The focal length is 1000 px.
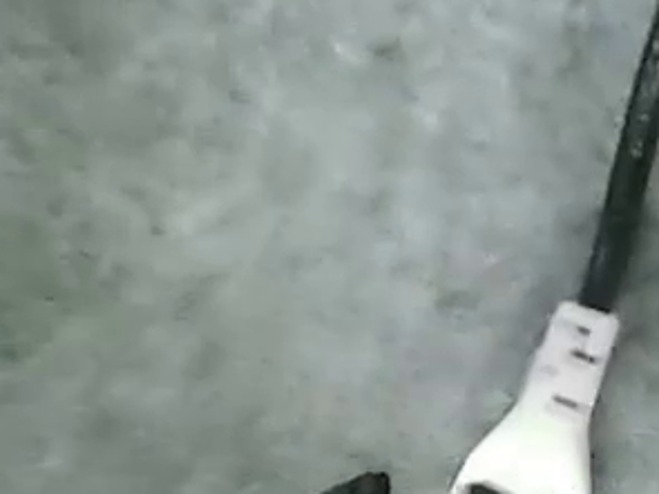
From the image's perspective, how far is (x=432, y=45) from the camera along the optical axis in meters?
0.151

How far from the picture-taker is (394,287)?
15.3 centimetres

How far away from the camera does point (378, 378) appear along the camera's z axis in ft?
0.507

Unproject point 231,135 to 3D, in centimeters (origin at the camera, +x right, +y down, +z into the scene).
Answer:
(-1.5, -1.7, 16.1)

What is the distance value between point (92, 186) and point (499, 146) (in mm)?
66

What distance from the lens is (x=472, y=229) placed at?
0.149 meters

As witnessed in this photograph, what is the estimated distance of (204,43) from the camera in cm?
16.2

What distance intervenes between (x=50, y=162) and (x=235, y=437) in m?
0.053

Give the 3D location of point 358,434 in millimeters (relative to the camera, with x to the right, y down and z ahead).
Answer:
(4, 29, 156)

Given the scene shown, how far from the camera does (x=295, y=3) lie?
0.516ft

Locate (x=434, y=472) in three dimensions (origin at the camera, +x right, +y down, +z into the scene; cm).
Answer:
(1.6, 3.5, 15.2)

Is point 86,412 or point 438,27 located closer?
point 438,27

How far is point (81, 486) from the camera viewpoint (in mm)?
171

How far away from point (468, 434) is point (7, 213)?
0.083 m

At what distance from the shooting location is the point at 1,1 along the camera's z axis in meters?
0.173

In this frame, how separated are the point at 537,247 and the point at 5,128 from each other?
88 mm

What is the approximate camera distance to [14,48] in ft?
0.565

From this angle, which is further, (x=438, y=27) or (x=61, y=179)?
(x=61, y=179)

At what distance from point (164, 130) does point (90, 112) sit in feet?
0.042

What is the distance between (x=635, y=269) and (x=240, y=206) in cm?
6.1
